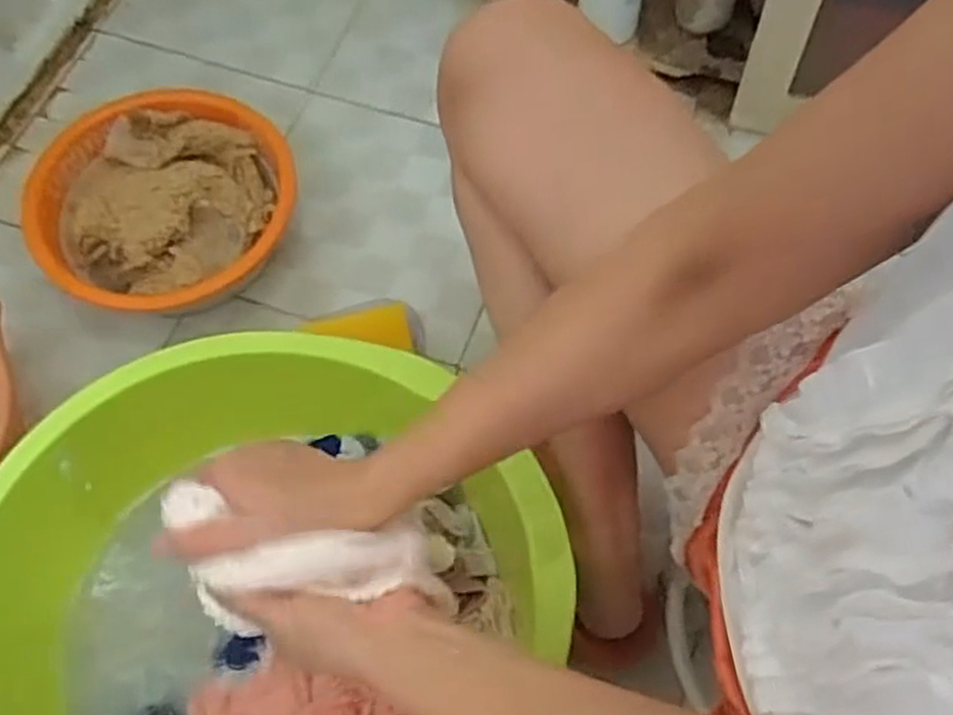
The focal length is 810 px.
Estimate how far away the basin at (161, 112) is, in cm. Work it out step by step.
Opposite edges: (21, 200), (296, 200)
Actual span ≈ 29.0 cm
Span in pixels = 296 - 21 = 275 px
Depth = focal length · actual span / span in pixels = 810 · 29.0 / 275 = 85.4 cm
